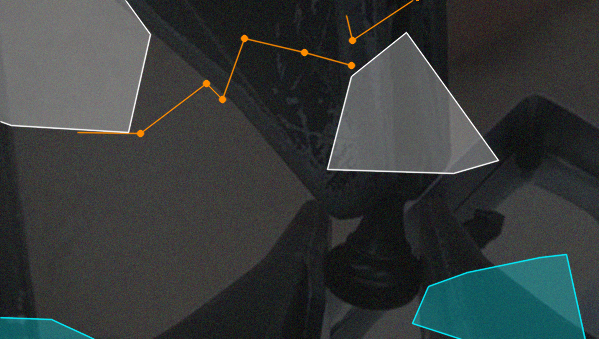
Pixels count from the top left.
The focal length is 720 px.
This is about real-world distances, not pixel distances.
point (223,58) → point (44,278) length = 352 mm
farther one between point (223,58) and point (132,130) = point (132,130)
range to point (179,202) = 453 mm
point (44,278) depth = 439 mm
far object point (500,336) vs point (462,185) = point (462,185)
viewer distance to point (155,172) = 469 mm
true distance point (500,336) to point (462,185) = 326 mm
